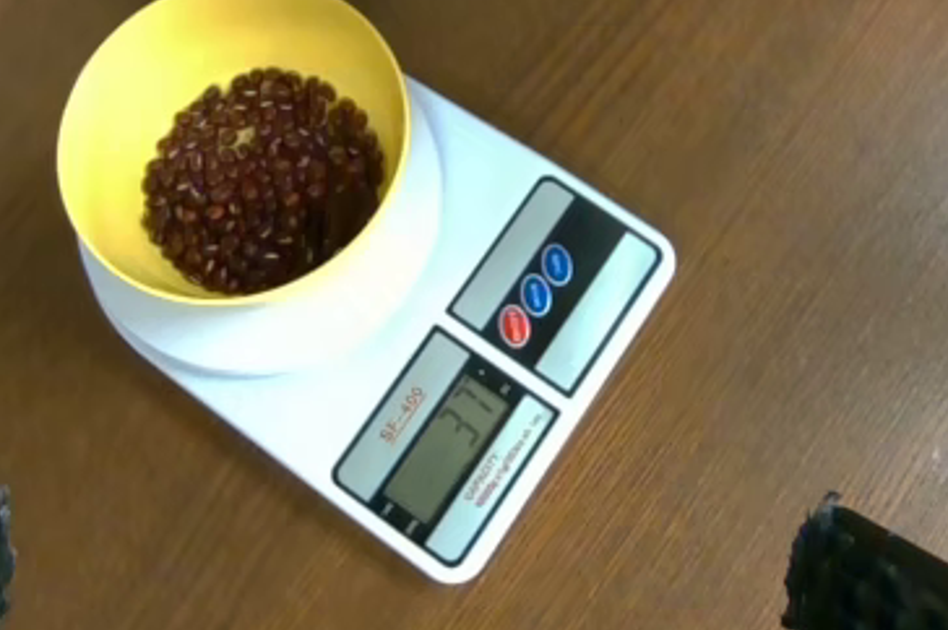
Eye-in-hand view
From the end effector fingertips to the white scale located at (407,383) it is 22 centimetres.
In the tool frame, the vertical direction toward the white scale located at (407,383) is down.
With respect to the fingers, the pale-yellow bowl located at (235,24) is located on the left.
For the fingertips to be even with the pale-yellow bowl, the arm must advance 25 centimetres.
